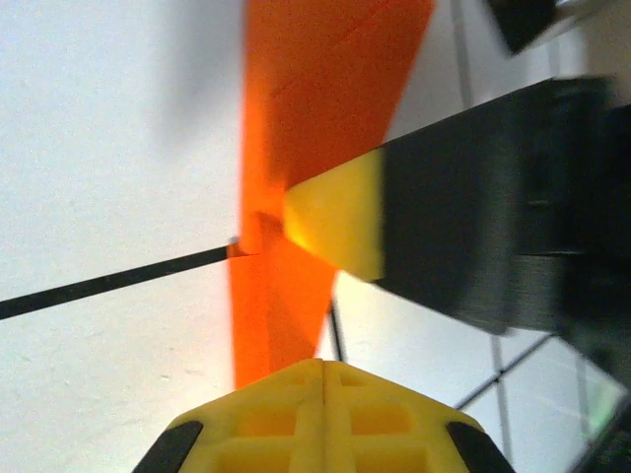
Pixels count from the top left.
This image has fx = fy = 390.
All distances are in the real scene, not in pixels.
| point-to-point distance the point at (x=512, y=66)–the point at (x=421, y=346) | 15.9 cm |
| the point at (x=421, y=346) observed depth | 16.8 cm |
| the point at (x=512, y=66) depth estimate | 21.0 cm |
| range the point at (x=478, y=385) to the point at (x=132, y=36) | 20.4 cm |
| nearest pick (the point at (x=415, y=30), the point at (x=523, y=58)) | the point at (x=415, y=30) |
| sensor-to-point at (x=557, y=178) distance | 9.5 cm |
| relative depth the point at (x=478, y=385) wrt the point at (x=132, y=36) | 9.4 cm |
